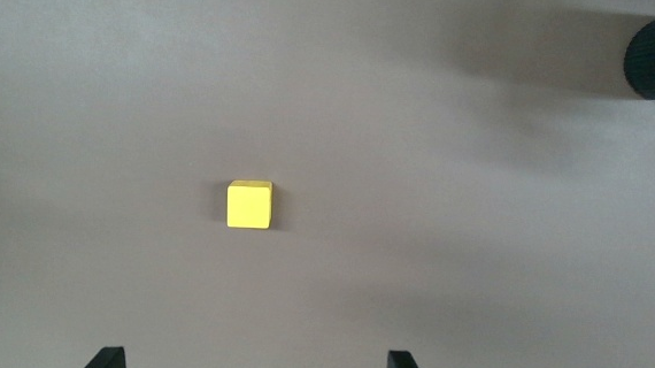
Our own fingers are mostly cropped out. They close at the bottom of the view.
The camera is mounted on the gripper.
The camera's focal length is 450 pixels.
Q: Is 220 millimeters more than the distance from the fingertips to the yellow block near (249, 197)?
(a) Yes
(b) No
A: b
